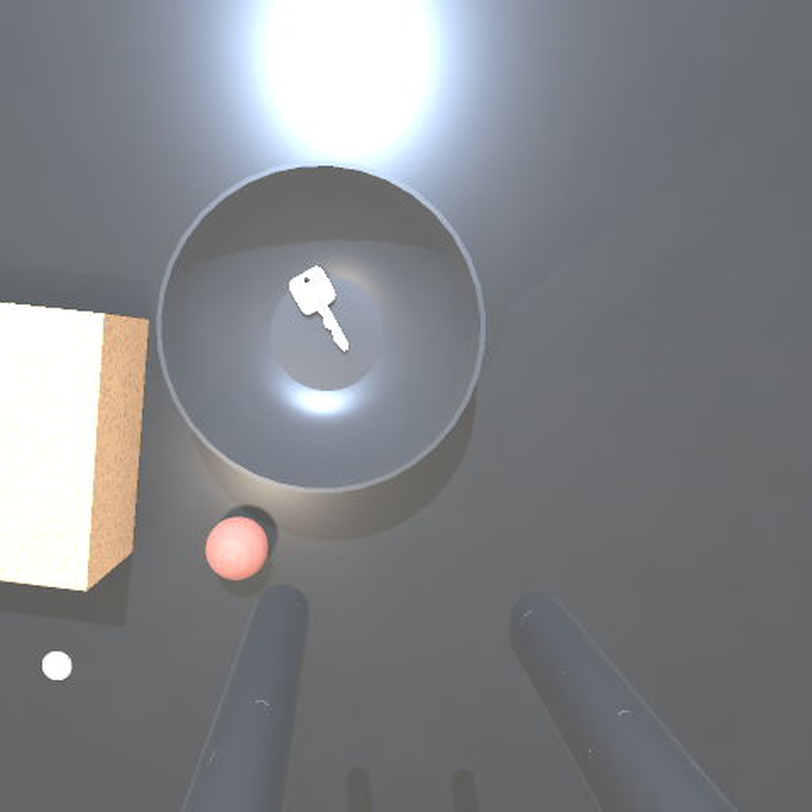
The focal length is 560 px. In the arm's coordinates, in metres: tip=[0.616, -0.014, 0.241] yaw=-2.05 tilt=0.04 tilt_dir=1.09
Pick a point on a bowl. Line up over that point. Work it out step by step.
Bowl: pixel (286, 356)
Going straight down, the gripper lands at: (383, 447)
Offset right in the image ~ -0.069 m
Offset up in the image ~ 0.057 m
Image right, in the arm's axes = (cos(yaw), sin(yaw)) = (cos(-2.05), sin(-2.05)) = (-0.461, -0.887)
Image up, in the arm's axes = (-sin(yaw), cos(yaw)) = (0.887, -0.461)
Move = offset right * image right + offset up * image up = -0.069 * (-0.461, -0.887) + 0.057 * (0.887, -0.461) = (0.082, 0.035) m
New position = tip + move = (0.616, -0.014) + (0.082, 0.035) = (0.698, 0.021) m
Distance to move = sqrt(0.082**2 + 0.035**2) = 0.089 m
Lined up before the move (within 0.02 m)? 0.089 >= 0.02, so no
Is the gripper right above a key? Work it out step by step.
Key: pixel (317, 300)
Going straight down, the gripper lands at: (383, 447)
Offset right in the image ~ -0.048 m
Offset up in the image ~ 0.095 m
Image right, in the arm's axes = (cos(yaw), sin(yaw)) = (cos(-2.05), sin(-2.05)) = (-0.461, -0.887)
Image up, in the arm's axes = (-sin(yaw), cos(yaw)) = (0.887, -0.461)
Move = offset right * image right + offset up * image up = -0.048 * (-0.461, -0.887) + 0.095 * (0.887, -0.461) = (0.106, -0.001) m
New position = tip + move = (0.616, -0.014) + (0.106, -0.001) = (0.722, -0.015) m
Distance to move = sqrt(0.106**2 + (-0.001)**2) = 0.106 m
Lined up (within 0.02 m)? 0.106 >= 0.02, so no
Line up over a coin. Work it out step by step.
Coin: pixel (56, 665)
Going straight down, the gripper lands at: (383, 447)
Offset right in the image ~ -0.241 m
Offset up in the image ~ -0.184 m
Image right, in the arm's axes = (cos(yaw), sin(yaw)) = (cos(-2.05), sin(-2.05)) = (-0.461, -0.887)
Image up, in the arm's axes = (-sin(yaw), cos(yaw)) = (0.887, -0.461)
Move = offset right * image right + offset up * image up = -0.241 * (-0.461, -0.887) + (-0.184) * (0.887, -0.461) = (-0.052, 0.299) m
New position = tip + move = (0.616, -0.014) + (-0.052, 0.299) = (0.564, 0.285) m
Distance to move = sqrt((-0.052)**2 + 0.299**2) = 0.303 m
Lined up before the move (within 0.02 m)? 0.303 >= 0.02, so no
